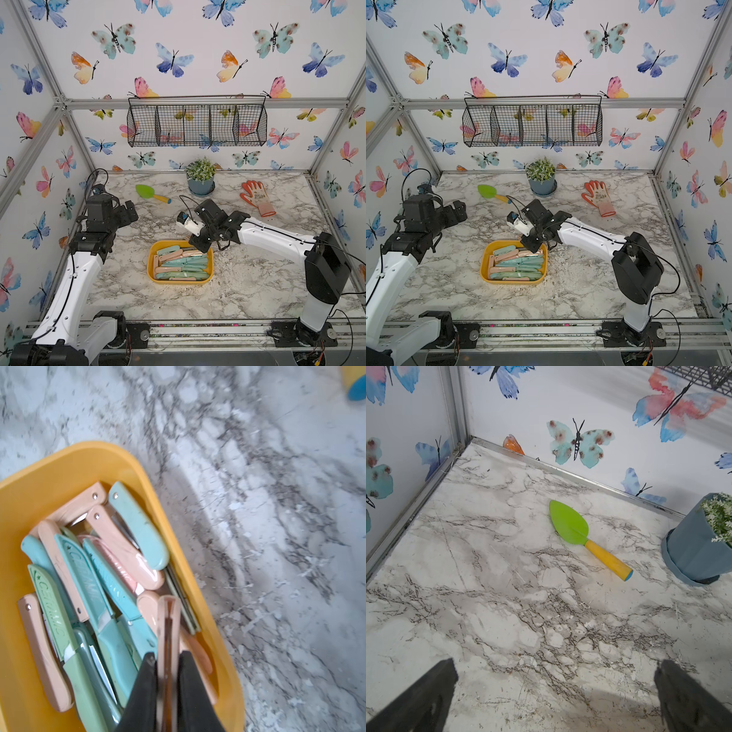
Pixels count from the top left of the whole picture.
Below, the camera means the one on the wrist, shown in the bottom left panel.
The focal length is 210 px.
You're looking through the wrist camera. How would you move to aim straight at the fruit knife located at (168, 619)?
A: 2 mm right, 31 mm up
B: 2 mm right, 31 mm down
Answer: A
